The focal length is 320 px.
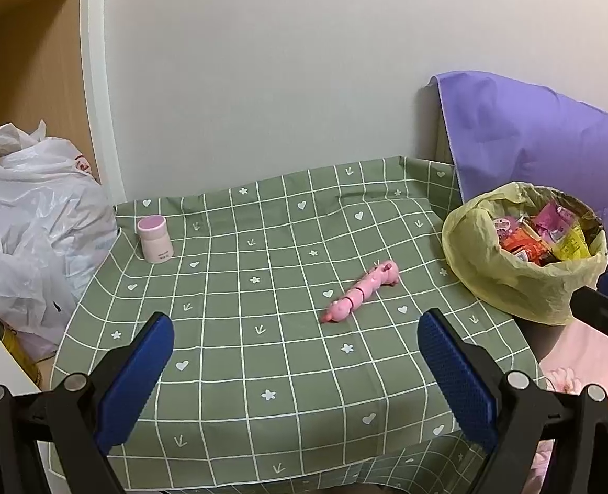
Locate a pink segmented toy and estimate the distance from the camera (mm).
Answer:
(360, 291), 409 mm

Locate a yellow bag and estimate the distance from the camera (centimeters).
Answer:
(522, 262), 33.9 centimeters

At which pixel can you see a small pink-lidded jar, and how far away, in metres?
[155, 239], 0.466 metres

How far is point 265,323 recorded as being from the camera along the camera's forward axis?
15.54 inches

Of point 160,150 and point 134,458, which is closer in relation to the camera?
point 134,458

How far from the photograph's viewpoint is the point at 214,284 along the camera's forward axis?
1.480 feet

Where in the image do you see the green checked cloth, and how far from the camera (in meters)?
[245,315], 0.403 meters

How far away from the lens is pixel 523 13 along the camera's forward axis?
43.7 centimetres

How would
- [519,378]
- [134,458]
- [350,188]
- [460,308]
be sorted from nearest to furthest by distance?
[519,378]
[134,458]
[460,308]
[350,188]

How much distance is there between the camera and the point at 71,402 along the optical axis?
56mm

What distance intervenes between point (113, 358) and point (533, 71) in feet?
2.812

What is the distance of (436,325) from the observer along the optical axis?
98 millimetres

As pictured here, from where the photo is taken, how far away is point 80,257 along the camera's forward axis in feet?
1.152

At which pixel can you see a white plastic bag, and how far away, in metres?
(31,221), 0.267 metres

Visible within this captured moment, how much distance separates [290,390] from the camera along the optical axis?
1.026 feet

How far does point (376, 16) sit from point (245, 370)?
0.567 meters

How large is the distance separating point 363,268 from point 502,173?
0.308 metres

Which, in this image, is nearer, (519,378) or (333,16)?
(519,378)

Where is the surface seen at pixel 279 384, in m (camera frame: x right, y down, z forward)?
(-0.025, 0.146, 0.318)

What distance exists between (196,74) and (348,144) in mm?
294

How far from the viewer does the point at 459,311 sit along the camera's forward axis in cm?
40.6

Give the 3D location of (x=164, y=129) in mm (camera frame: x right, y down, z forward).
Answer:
(-237, -198, 481)
